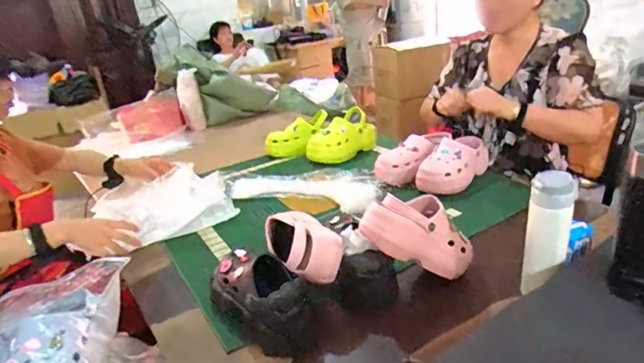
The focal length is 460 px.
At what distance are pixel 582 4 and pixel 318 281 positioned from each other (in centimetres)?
218.1

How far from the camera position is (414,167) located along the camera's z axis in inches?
48.79

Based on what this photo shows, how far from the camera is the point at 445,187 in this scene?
118.0cm

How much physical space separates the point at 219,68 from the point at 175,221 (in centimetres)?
108.3

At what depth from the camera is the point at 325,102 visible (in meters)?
2.28

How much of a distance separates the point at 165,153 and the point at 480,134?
3.666 ft

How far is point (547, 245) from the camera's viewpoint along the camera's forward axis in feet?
2.43

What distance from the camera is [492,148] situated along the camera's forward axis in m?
1.39

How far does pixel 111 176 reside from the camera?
1256 millimetres

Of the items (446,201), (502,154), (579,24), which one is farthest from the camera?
(579,24)

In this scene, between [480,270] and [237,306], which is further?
[480,270]

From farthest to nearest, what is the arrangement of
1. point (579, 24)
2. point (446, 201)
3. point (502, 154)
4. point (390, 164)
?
point (579, 24) → point (502, 154) → point (390, 164) → point (446, 201)

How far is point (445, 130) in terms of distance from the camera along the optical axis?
1380mm

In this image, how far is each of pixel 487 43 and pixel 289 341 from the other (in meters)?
1.12

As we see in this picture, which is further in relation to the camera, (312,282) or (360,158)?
(360,158)

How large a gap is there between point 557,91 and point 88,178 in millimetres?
1383

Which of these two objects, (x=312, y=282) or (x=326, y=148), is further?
(x=326, y=148)

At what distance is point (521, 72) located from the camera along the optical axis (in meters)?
1.30

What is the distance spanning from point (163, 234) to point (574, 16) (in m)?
2.21

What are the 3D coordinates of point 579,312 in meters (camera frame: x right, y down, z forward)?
(0.338, 0.172, 0.599)

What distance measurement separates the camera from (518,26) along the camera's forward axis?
1262 millimetres

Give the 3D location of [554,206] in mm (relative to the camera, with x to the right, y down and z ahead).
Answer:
(366, 39, 718)

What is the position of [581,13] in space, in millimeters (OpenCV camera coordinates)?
(1266, -818, 2225)
